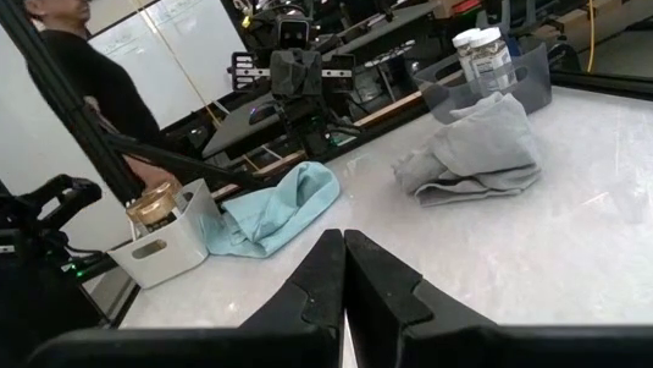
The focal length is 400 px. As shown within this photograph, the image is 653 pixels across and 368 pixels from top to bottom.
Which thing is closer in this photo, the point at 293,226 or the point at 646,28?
the point at 293,226

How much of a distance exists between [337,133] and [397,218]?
372mm

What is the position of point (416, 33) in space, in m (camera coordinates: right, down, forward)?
(0.255, -0.427, 1.135)

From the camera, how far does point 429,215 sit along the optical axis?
0.450 meters

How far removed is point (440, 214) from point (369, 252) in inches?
14.63

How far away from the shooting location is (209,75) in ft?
10.995

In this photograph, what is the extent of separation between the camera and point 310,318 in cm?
6.1

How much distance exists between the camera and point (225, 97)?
3441 mm

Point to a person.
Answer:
(82, 42)

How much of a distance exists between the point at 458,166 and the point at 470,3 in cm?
206.3

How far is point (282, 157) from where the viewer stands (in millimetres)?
946

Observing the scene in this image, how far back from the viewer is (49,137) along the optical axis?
2.628m

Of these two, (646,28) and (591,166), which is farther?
(646,28)

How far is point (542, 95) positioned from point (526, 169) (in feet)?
0.649

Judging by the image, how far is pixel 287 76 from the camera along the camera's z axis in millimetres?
544

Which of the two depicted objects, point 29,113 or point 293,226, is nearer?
point 293,226

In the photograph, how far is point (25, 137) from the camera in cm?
255.9

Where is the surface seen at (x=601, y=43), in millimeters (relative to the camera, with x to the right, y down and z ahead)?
(1973, -1012, 2918)
